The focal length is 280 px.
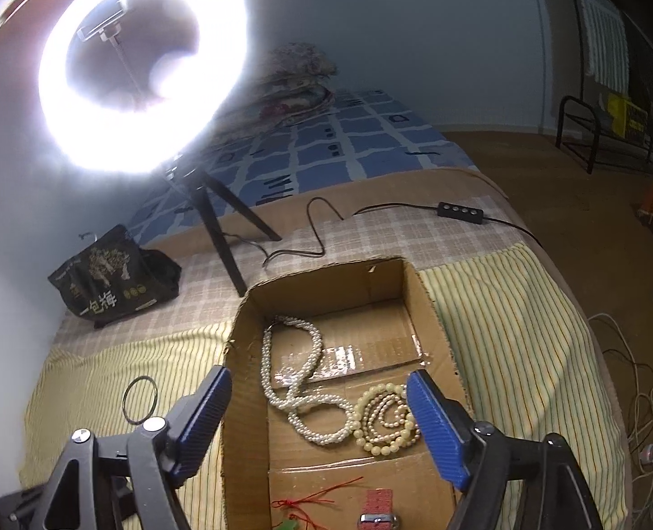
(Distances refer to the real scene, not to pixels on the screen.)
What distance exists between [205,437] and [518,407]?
25.0 centimetres

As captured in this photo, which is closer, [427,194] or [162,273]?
[162,273]

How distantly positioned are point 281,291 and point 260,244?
18.0 centimetres

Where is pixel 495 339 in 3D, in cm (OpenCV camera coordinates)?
(16.9, 6.9, 23.3)

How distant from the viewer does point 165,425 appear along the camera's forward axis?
66mm

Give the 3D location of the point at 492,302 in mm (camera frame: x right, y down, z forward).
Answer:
(181, 36, 263)

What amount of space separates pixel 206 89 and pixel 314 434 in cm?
34.9

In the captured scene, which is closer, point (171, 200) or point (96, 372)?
point (96, 372)

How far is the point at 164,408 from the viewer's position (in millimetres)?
258

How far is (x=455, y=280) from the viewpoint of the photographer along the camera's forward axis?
29.6cm

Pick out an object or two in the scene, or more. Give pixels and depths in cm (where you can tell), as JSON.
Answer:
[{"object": "long pearl necklace", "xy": [296, 387]}, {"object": "coiled bead bracelet", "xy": [387, 425]}, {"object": "cardboard box", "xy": [242, 414], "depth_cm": 20.2}, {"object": "red-strap watch", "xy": [375, 523], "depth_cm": 11.1}]

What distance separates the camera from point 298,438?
0.696 ft

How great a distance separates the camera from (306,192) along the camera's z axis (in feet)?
1.681

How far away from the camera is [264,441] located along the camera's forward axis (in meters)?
0.208

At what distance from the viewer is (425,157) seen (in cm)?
56.1

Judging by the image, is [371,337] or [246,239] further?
[246,239]

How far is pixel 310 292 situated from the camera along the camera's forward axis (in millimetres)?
282

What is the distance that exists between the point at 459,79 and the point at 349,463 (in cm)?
179.0
